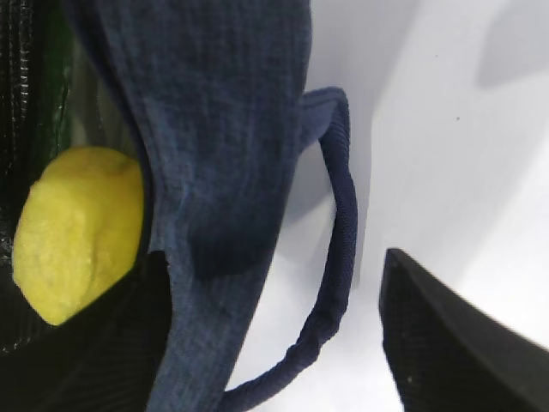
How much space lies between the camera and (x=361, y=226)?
21.0 centimetres

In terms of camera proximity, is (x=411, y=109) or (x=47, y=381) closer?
(x=47, y=381)

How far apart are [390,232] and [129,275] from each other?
13.4 centimetres

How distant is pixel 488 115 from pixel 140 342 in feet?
0.490

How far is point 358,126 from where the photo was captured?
198 mm

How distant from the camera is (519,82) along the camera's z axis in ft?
0.523

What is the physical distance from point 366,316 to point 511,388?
6.49 inches

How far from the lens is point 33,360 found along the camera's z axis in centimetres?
7.0

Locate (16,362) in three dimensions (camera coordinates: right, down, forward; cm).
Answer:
(-4.3, 2.8, 7.0)

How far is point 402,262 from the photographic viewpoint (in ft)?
0.361

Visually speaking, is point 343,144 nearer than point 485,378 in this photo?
No

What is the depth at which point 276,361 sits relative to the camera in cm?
26.6

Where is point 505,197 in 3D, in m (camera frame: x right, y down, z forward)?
(0.092, 0.003, 0.171)

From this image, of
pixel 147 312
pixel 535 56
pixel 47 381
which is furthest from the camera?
pixel 535 56

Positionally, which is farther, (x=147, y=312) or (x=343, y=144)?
(x=343, y=144)

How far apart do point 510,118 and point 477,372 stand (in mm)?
125

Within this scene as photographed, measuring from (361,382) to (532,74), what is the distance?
174 mm

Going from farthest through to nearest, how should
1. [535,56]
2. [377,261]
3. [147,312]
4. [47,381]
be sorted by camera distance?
[377,261]
[535,56]
[147,312]
[47,381]

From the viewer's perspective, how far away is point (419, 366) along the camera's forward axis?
95mm

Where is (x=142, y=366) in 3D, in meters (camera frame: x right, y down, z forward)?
(-0.031, 0.041, 0.099)

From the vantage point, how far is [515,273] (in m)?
0.175

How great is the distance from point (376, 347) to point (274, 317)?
65 mm

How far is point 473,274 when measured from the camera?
0.605ft
